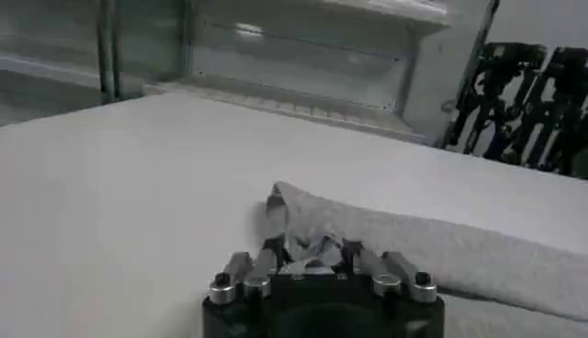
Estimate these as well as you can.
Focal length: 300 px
Judging by eye, the surface at (475, 283) is 8.8in from the camera.
The distance from the camera to the surface at (298, 103) is 44.1in.
Of the surface at (149, 270) and the surface at (544, 39), the one farther from the camera is the surface at (544, 39).
The real-world distance between the surface at (561, 25) and the surface at (475, 283) is approximately 68.4in.
The vector from the surface at (298, 103) to the surface at (544, 39) has a length of 48.1in.
In camera coordinates, the surface at (135, 175) has a depth of 11.5in.
Relative to the camera, the surface at (561, 25) sits at a depth of 53.8in.
